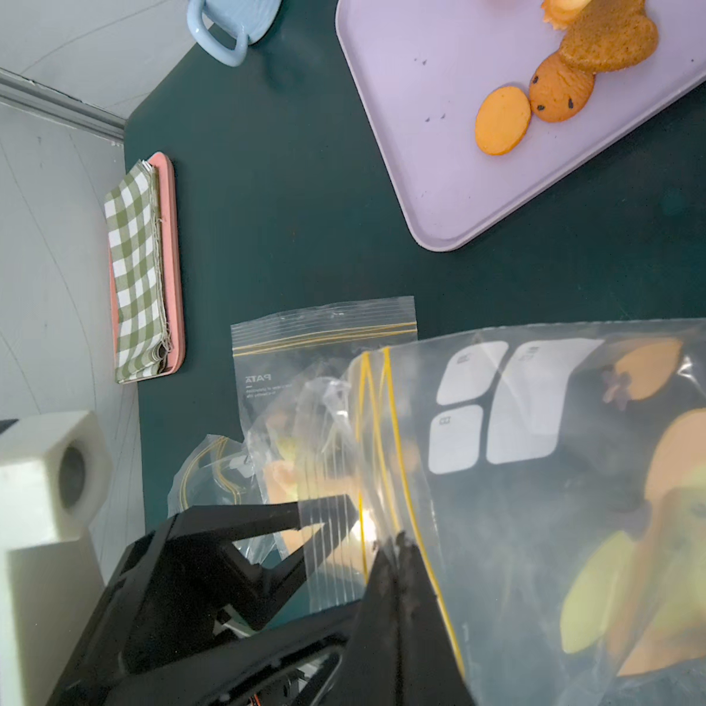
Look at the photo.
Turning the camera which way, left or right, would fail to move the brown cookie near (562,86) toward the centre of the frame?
left
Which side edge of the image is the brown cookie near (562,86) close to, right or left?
right
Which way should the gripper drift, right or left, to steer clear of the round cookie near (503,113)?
left
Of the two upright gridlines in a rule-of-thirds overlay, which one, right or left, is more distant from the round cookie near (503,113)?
left
